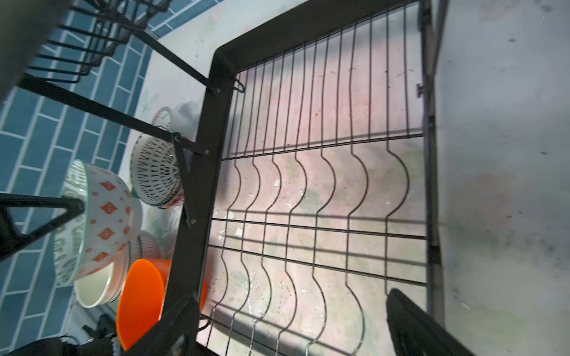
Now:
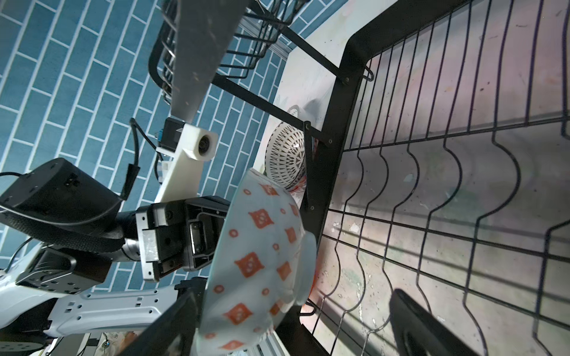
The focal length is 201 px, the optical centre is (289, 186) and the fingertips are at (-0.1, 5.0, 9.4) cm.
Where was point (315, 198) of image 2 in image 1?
[196, 209]
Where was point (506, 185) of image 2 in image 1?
[331, 185]
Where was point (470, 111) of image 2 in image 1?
[309, 131]
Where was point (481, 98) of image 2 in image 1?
[316, 121]
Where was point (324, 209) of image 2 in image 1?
[207, 219]
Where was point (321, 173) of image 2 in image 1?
[200, 183]
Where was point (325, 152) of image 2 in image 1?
[202, 162]
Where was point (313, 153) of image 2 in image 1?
[188, 165]
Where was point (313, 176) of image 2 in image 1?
[190, 188]
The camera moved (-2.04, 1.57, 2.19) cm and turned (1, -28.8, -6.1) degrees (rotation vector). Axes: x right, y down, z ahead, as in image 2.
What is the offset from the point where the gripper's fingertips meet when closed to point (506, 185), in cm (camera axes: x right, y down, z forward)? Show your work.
Match in image 1: (331, 185)
Lens distortion: small
Corrected for the turn = (331, 185) rotated by (-1, 28.8, 6.1) degrees = (461, 201)
Disparity in x = 461 - 506 = -45 px
Pixels from centre = 461 - 289 = 172 px
Depth = (focal length × move right - pixels from centre × move ahead) / disparity = (201 × (-2.04) - 172 × 2.19) / (-45) = (-410.04 - 376.68) / (-45) = -786.72 / (-45) = 17.5 cm
Right of the camera = (x - centre x) × depth / focal length = (506 - 289) × 17.5 / 201 = 18.9 cm
Down from the camera = (y - centre y) × depth / focal length = (185 - 186) × 17.5 / 201 = -0.1 cm
Offset = (right, down, depth) - fingertips = (18.9, -0.1, 17.5) - (-0.1, 5.0, 9.4) = (19.0, -5.1, 8.1) cm
Would the fingertips close on that exact spot? no
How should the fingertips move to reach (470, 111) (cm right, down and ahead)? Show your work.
Match in image 1: (309, 131)
Lens distortion: small
Corrected for the turn = (309, 131) rotated by (-1, 28.8, 6.1) degrees = (434, 133)
Disparity in x = 434 - 470 = -36 px
Pixels from centre = 434 - 289 = 145 px
Depth = (focal length × move right - pixels from centre × move ahead) / disparity = (201 × (-2.04) - 145 × 2.19) / (-36) = (-410.04 - 317.55) / (-36) = -727.59 / (-36) = 20.2 cm
Right of the camera ≈ 18.1 cm
Down from the camera ≈ -7.1 cm
Offset = (right, down, depth) - fingertips = (18.1, -7.1, 20.2) - (-0.1, 5.0, 9.4) = (18.2, -12.1, 10.8) cm
Would the fingertips close on that exact spot? no
